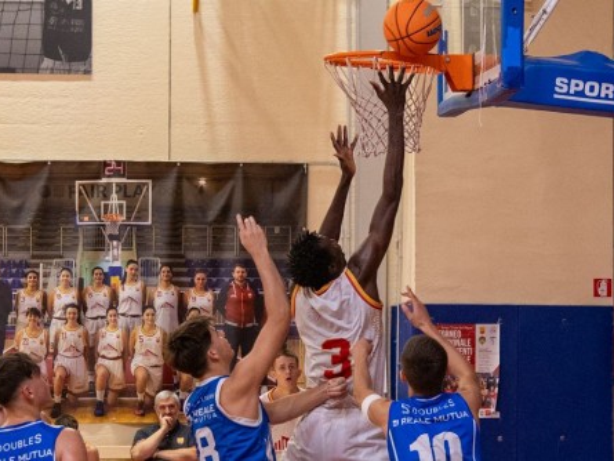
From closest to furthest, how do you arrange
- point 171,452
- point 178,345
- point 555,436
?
point 178,345
point 171,452
point 555,436

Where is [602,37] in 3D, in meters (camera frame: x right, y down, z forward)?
(2.60, -1.69, 11.56)

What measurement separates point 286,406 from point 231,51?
761 centimetres

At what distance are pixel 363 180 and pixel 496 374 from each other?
2.32 metres

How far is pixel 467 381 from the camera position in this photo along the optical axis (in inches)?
218

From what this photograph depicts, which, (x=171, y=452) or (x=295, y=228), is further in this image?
(x=295, y=228)

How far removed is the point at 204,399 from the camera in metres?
5.44

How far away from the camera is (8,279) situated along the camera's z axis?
12.6 m

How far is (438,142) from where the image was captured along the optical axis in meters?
11.5

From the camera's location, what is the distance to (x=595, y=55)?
7.16 metres

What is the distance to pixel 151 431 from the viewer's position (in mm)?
9818

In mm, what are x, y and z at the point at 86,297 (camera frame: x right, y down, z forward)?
(-2096, 636, 12582)

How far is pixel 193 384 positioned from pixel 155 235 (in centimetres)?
147

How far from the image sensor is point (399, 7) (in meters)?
7.18

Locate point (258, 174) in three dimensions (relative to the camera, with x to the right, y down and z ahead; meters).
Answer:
(-0.47, -0.54, 12.73)

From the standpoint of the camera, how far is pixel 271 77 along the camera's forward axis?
12.9 m

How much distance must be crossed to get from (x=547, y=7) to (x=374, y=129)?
12.0ft

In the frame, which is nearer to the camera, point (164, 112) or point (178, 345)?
point (178, 345)

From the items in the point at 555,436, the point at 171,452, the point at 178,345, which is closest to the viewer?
the point at 178,345

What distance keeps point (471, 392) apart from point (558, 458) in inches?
243

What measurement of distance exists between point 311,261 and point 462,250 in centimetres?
545

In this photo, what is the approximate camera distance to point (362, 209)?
12.5 metres

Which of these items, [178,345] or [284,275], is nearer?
[178,345]
